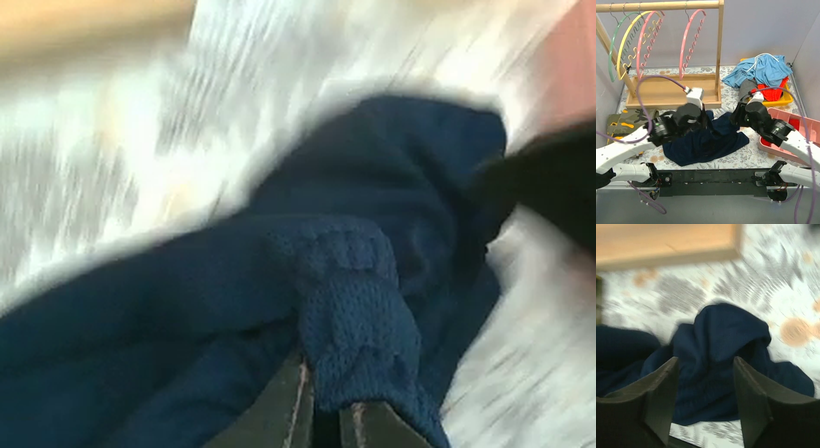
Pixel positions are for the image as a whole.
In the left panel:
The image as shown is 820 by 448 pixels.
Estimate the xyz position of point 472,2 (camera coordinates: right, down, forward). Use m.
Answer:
(0.129, -0.162, 0.511)

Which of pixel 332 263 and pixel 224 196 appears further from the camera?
pixel 224 196

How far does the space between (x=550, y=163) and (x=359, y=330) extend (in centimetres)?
12.1

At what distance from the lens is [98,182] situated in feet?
1.342

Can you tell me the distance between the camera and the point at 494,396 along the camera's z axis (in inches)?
17.15

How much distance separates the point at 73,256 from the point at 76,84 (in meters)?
0.105

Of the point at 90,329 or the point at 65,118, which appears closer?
the point at 90,329

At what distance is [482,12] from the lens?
511 millimetres

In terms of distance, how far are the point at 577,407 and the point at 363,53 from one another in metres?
0.285

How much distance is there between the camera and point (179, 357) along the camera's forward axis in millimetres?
236

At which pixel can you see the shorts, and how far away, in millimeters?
(139, 334), 249 millimeters

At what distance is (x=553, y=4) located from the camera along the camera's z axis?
0.530 meters

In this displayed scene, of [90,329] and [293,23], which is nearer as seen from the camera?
[90,329]

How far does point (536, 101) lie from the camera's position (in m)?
0.503

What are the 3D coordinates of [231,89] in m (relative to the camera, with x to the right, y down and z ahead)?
(-0.042, -0.085, 0.445)

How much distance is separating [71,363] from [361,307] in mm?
158

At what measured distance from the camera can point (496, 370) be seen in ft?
1.446

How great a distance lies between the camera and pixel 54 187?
0.402m
